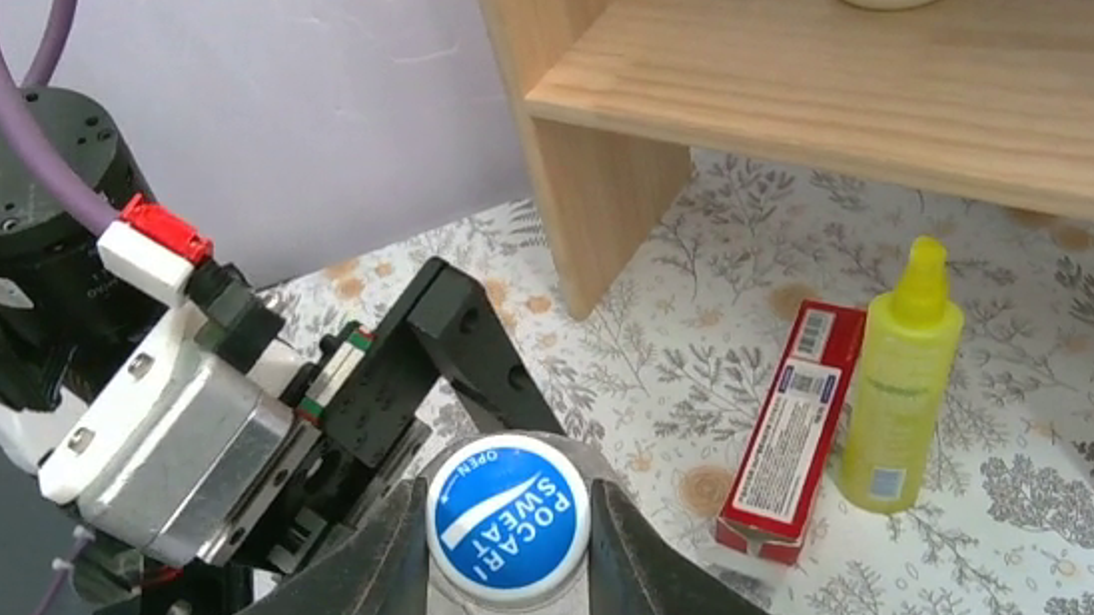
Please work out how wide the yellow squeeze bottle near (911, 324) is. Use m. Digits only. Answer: 0.043
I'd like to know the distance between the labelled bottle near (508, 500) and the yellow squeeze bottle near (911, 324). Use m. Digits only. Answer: 0.316
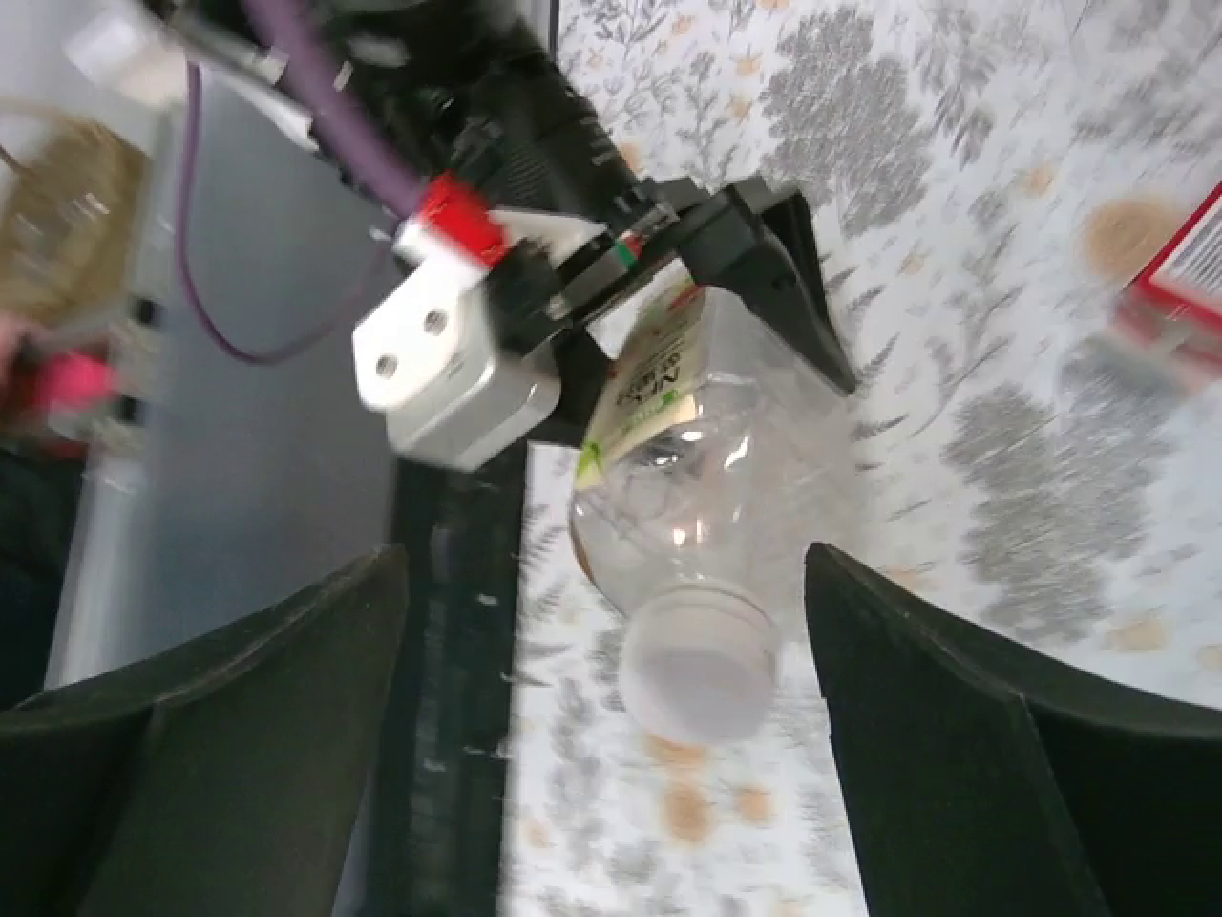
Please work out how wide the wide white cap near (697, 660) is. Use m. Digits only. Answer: 0.038
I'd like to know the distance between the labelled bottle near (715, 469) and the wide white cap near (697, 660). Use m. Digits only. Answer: 0.053
